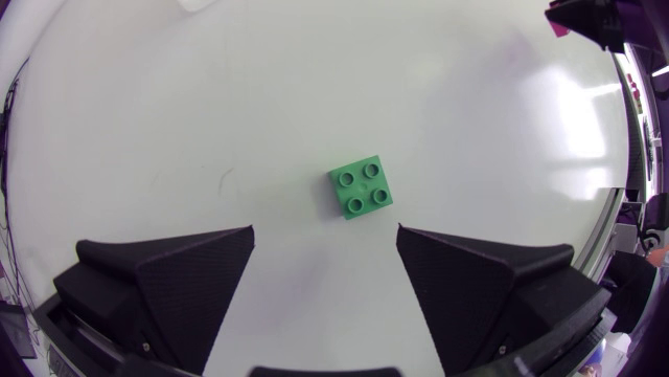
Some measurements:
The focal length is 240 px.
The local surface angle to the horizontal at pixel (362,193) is 4°.
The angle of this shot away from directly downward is 5°.
